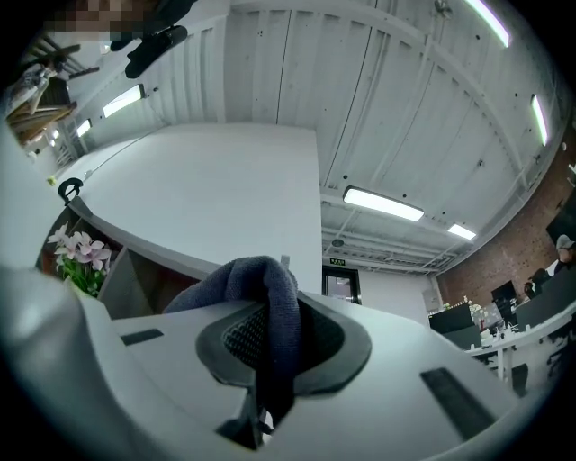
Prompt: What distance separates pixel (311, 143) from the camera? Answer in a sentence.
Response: Pixel (311, 143) has a depth from the camera of 93.3 cm.

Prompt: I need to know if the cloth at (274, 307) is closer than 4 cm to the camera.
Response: no

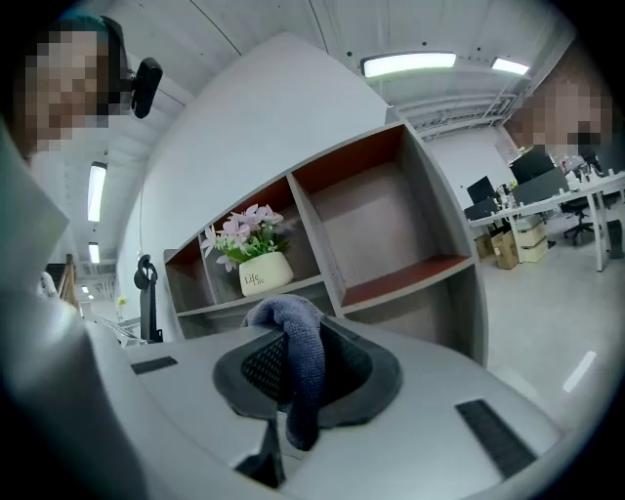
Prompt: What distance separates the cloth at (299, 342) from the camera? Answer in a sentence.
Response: The cloth at (299, 342) has a depth from the camera of 7.5 cm.

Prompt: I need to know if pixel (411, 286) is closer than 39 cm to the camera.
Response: yes

